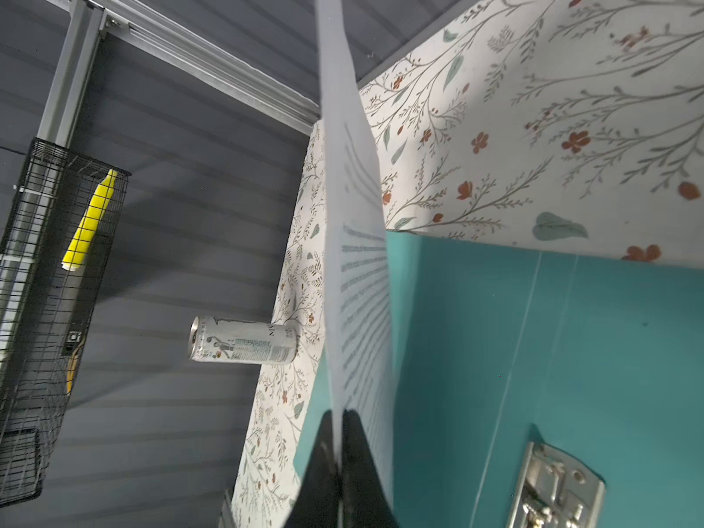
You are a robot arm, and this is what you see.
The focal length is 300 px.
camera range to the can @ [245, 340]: 40.9 centimetres.
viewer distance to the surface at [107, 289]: 46.2 centimetres.
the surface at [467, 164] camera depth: 26.4 centimetres.
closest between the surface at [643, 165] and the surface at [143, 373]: The surface at [643, 165].
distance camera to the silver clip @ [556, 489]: 16.9 centimetres.
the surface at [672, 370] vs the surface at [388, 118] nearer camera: The surface at [672, 370].
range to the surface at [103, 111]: 44.5 centimetres.
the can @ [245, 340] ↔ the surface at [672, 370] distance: 40.2 centimetres.
